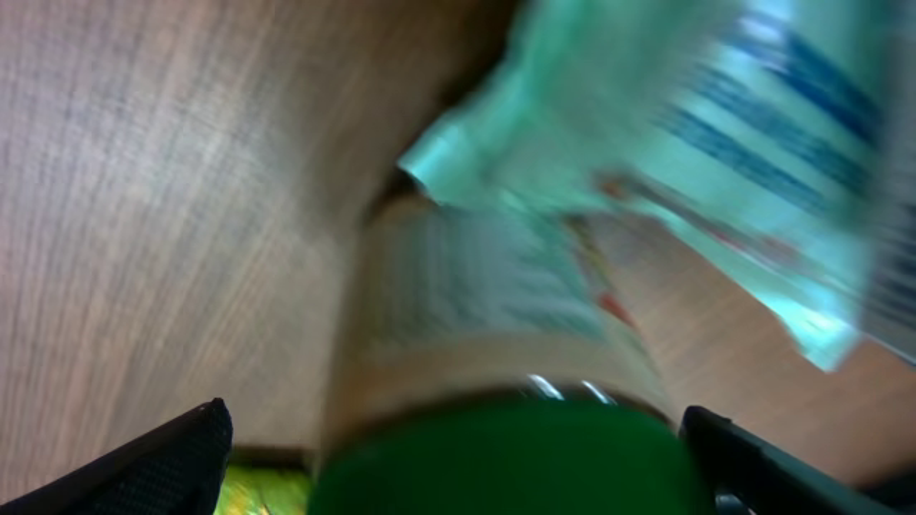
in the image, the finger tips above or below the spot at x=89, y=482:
above
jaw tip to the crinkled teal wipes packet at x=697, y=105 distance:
0.072 m
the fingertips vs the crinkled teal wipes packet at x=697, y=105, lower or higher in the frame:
lower
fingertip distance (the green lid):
0.035 m
